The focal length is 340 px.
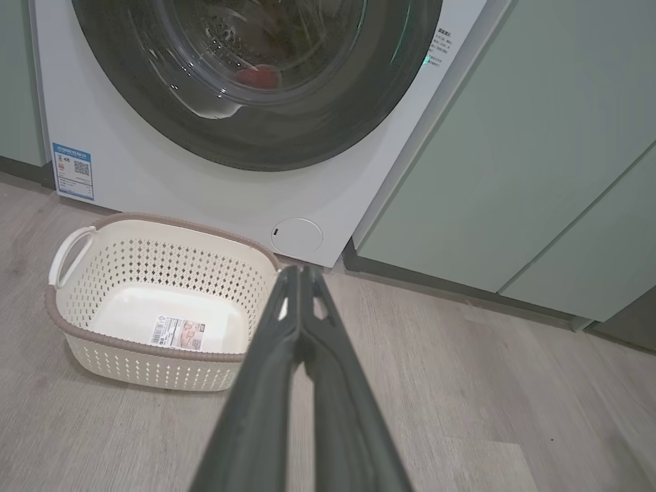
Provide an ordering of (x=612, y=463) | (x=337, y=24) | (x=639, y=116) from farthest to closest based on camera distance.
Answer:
1. (x=612, y=463)
2. (x=639, y=116)
3. (x=337, y=24)

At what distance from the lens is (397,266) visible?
0.864 m

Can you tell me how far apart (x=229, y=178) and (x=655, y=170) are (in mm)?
866

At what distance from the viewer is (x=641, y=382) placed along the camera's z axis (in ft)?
3.467

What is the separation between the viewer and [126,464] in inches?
16.55

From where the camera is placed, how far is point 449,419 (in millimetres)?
676

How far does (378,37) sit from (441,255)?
515 mm

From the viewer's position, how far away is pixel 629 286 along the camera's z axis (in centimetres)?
94.7

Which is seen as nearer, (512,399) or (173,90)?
(173,90)

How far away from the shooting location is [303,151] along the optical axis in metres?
0.559

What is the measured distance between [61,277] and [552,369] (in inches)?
44.33

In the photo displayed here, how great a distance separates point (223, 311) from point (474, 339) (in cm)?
64.4

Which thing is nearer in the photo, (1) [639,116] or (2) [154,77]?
(2) [154,77]

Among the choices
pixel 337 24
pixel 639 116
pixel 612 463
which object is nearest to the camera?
pixel 337 24

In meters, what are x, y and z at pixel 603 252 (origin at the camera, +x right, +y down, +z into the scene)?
(0.680, 0.016, 0.845)

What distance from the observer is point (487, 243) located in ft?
2.622

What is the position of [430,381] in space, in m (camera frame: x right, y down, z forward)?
(0.215, 0.287, 0.728)

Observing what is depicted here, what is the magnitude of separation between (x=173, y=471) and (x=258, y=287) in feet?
0.963

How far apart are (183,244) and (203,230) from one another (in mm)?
48

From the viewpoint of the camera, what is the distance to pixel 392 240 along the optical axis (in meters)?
0.772

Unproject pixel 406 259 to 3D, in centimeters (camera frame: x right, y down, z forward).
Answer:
(18.8, 3.2, 82.0)

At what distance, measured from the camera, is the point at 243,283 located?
0.628m

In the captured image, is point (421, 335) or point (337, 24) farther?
point (421, 335)
